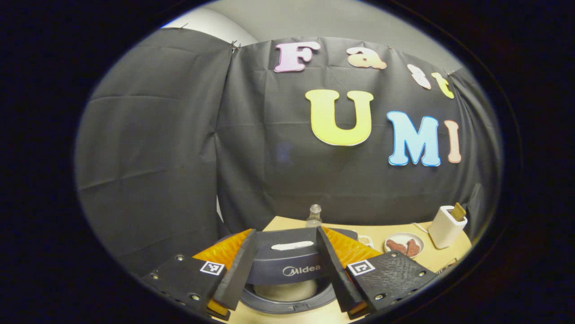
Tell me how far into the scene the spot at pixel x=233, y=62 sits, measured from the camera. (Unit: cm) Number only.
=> 68.3
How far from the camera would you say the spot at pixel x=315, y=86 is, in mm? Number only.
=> 609
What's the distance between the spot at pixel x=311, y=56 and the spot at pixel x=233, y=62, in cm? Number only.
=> 51.9
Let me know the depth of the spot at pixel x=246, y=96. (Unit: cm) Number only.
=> 70.0
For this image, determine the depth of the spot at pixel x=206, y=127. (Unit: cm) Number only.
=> 66.6
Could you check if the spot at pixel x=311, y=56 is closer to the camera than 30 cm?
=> no
